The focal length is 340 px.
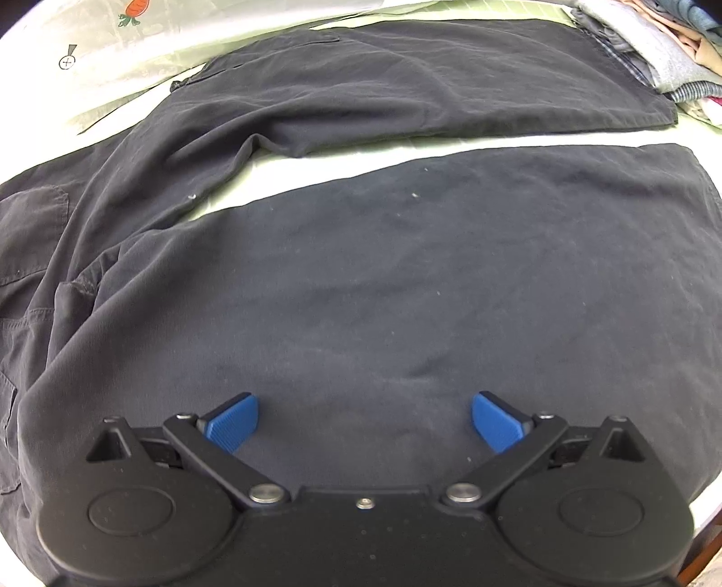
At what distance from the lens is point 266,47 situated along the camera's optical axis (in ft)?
0.92

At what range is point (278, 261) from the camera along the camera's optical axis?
0.605 ft

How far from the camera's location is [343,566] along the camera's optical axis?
0.04m

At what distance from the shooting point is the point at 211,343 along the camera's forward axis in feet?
0.53

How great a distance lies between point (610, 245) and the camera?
17.5 centimetres

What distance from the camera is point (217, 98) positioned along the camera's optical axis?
0.833 feet

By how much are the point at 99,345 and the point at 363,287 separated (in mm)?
150

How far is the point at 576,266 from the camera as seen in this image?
0.562ft

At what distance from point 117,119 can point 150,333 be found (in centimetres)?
43.1

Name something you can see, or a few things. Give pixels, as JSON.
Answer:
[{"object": "pale carrot-print cloth", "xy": [135, 40]}]

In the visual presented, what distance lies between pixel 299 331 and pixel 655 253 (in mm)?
243

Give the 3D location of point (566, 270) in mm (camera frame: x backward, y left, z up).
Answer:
(-170, -115, 25)

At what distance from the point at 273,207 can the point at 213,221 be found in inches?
1.56

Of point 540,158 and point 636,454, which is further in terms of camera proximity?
point 540,158

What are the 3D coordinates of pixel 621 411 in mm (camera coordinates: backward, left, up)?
(-137, -135, -52)

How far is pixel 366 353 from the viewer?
0.525ft

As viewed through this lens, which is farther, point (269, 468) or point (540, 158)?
point (540, 158)

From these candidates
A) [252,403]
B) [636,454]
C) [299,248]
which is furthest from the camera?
[299,248]
